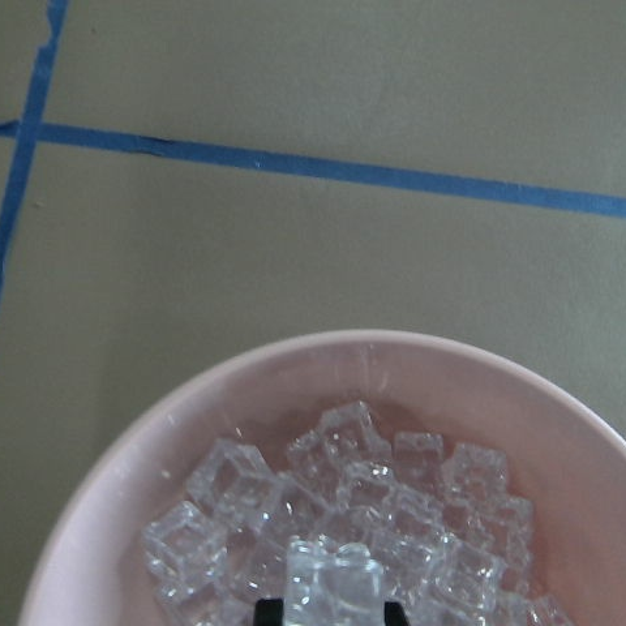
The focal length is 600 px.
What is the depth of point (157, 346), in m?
0.280
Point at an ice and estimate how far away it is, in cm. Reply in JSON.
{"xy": [185, 544], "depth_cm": 22.7}
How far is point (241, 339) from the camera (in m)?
0.281
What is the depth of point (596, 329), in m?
0.283
